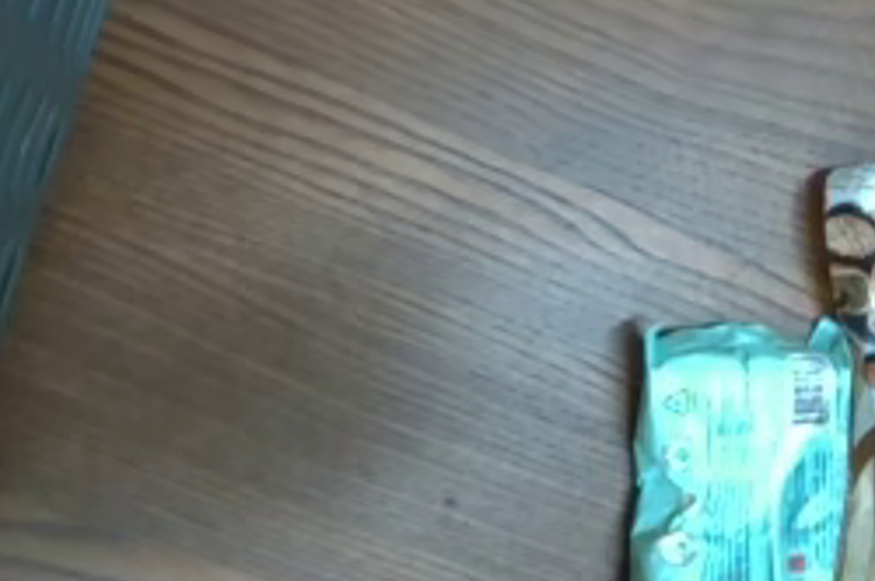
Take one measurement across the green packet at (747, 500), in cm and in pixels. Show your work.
Real size: about 7.0 cm
Edge pixels: (640, 495), (846, 506)
Size in pixels = sqrt((846 - 640)^2 + (506 - 495)^2) = 206 px
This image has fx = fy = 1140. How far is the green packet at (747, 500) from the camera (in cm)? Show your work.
Depth = focal length * real size / size in pixels = 1140 * 7.0 / 206 = 38.7 cm
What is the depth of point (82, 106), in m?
0.356
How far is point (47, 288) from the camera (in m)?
0.359
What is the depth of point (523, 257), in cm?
38.8
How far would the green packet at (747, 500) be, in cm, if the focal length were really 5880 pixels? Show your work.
Depth = focal length * real size / size in pixels = 5880 * 7.0 / 206 = 199.8 cm
